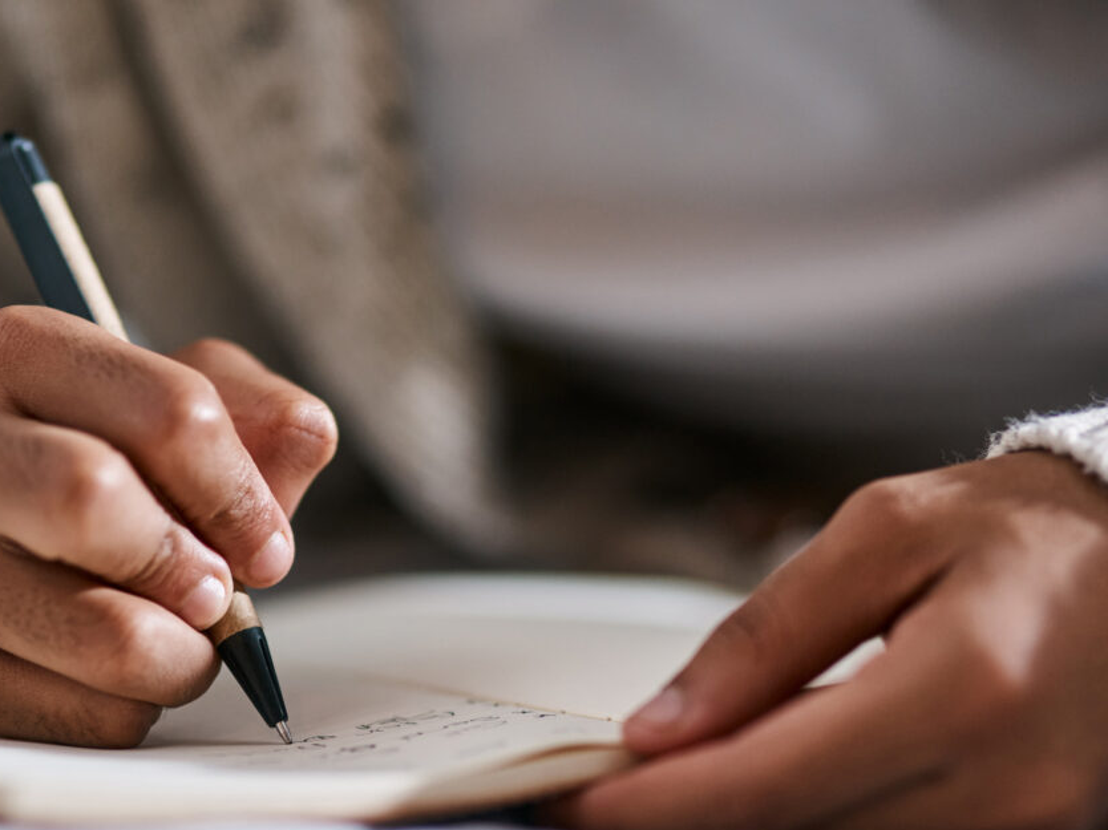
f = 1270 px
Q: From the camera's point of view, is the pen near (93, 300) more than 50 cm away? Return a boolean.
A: False
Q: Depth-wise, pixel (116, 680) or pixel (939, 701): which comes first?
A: Pixel (939, 701)
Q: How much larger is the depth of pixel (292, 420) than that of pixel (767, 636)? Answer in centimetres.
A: 4.7 cm
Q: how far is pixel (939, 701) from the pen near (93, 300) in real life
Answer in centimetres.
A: 16.7 cm
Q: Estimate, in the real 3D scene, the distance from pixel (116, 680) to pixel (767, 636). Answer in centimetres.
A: 10.5 cm
